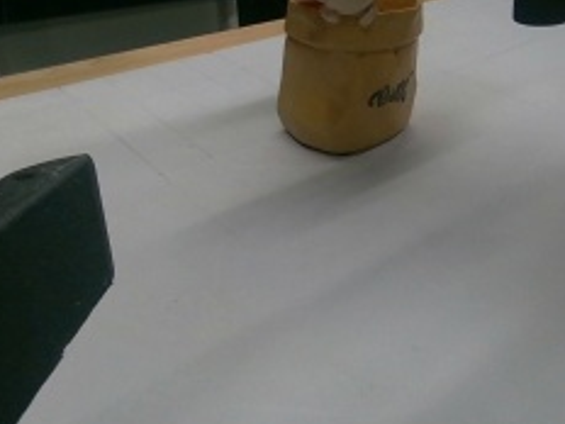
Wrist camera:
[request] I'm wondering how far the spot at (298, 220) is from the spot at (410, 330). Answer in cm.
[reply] approx. 8.1 cm
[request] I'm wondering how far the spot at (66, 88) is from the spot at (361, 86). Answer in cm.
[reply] approx. 22.0 cm
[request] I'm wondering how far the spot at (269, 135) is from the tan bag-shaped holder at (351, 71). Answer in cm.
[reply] approx. 7.2 cm
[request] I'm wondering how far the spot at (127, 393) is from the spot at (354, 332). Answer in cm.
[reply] approx. 7.9 cm
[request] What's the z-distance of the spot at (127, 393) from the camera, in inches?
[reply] approx. 7.0 in
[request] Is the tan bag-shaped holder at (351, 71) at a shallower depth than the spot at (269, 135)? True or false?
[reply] true
